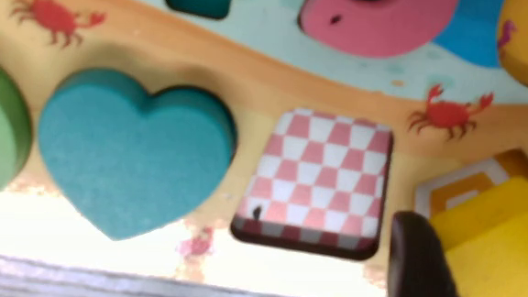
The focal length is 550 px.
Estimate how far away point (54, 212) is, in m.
0.12
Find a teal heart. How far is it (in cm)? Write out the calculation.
Position in the image: (129, 150)
Endpoints: (71, 78), (197, 204)
Span in the image = √((197 − 71)² + (204 − 78)²) = 178 px
True span ≈ 3.5 cm
Distance = focal length × true span ÷ span in the image = 550 × 3.5 ÷ 178 = 10.8 cm
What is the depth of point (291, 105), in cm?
11.5
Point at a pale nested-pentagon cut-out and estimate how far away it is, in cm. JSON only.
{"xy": [458, 191], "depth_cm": 12.3}
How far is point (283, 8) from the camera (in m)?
0.11
